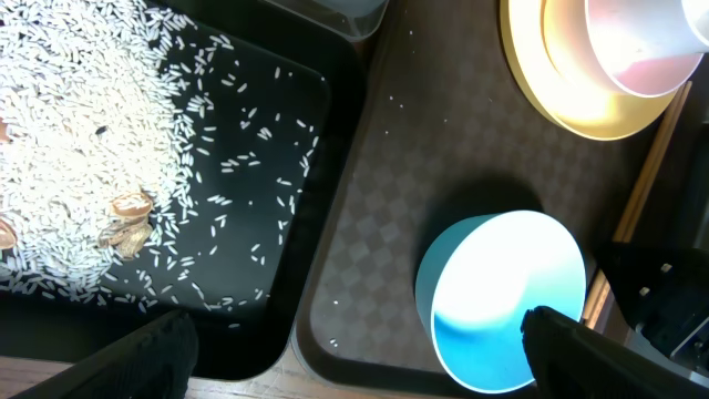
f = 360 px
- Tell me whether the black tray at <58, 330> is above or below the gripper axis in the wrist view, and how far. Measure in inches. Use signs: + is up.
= -2.7
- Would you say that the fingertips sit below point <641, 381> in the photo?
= no
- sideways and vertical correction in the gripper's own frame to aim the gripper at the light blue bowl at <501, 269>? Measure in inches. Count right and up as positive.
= 4.3, -3.7
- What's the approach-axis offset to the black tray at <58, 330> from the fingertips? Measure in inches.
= 2.5
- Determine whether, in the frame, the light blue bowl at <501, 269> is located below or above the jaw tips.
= above
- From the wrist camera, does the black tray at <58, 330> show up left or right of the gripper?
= left
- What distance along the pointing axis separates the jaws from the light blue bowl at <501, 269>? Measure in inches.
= 5.9
